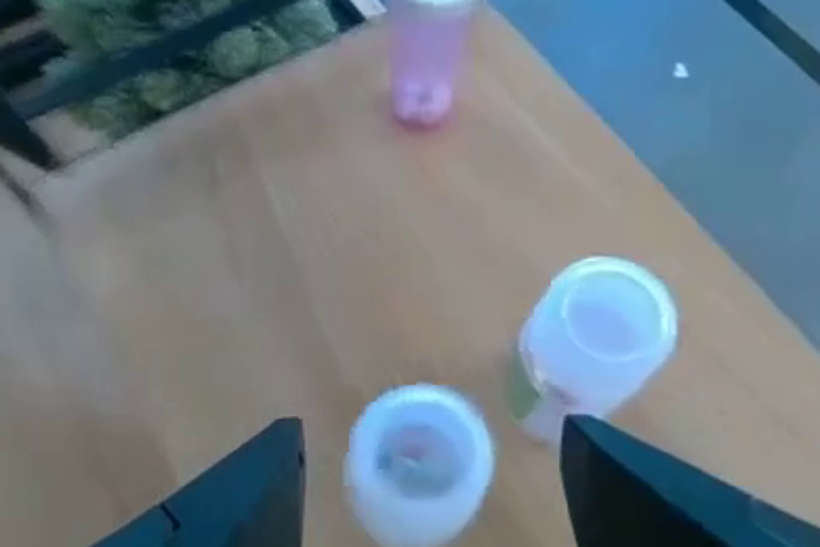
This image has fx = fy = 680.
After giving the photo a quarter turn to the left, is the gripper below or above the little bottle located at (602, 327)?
Below.
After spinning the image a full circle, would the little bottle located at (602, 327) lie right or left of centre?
Right.
